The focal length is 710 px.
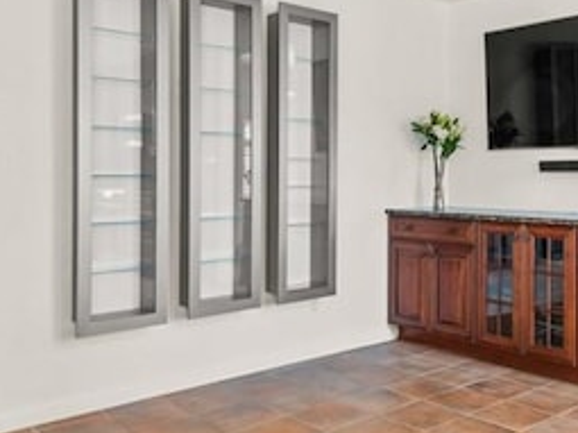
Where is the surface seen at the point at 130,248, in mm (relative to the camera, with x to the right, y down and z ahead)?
(-803, 154, 3966)

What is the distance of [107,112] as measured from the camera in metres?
3.84

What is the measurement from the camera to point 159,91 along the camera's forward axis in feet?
12.5

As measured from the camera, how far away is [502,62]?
5007 millimetres

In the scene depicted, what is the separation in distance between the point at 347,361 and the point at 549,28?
2.64m

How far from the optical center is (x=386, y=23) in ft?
16.6

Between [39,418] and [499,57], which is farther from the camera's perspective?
[499,57]

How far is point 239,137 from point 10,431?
186cm

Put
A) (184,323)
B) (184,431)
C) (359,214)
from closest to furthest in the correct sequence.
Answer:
(184,431), (184,323), (359,214)

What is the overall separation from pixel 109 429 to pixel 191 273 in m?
0.85

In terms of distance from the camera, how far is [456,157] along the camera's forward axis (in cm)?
544

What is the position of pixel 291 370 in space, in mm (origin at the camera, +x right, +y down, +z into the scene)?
(44, 931, 4485)

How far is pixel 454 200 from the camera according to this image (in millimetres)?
5488

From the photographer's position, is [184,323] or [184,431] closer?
[184,431]

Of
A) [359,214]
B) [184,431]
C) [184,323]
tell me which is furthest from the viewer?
[359,214]

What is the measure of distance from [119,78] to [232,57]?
686 mm

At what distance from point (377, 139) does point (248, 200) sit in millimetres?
1193

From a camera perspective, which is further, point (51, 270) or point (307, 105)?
point (307, 105)

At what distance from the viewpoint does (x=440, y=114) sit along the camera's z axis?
17.5 ft

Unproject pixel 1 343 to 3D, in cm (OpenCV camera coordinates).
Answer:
(-129, 57, 362)

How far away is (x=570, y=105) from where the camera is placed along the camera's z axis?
14.9ft

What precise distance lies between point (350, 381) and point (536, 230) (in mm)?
1402

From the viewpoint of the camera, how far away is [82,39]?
3.57 m
